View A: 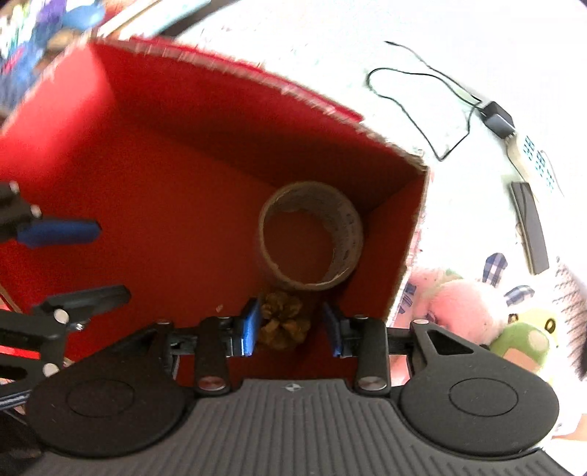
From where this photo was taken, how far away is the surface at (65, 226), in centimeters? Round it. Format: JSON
{"answer_cm": 12}
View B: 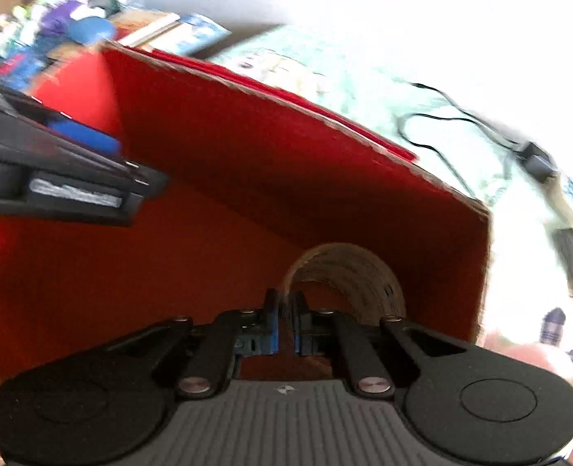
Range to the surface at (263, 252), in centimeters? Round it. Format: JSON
{"answer_cm": 25}
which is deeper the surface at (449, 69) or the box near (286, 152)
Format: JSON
{"answer": "surface at (449, 69)"}
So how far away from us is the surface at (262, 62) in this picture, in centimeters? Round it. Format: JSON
{"answer_cm": 39}
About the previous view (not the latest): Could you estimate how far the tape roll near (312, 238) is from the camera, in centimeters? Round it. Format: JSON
{"answer_cm": 25}
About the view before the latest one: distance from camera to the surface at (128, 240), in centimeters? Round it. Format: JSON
{"answer_cm": 22}
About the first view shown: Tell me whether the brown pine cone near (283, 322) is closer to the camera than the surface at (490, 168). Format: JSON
{"answer": true}
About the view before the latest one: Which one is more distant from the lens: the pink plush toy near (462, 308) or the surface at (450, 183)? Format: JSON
{"answer": "surface at (450, 183)"}
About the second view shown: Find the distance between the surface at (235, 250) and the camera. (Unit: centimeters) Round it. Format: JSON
{"answer_cm": 25}
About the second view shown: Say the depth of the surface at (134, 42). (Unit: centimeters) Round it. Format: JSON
{"answer_cm": 38}
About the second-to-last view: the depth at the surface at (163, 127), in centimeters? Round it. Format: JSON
{"answer_cm": 23}
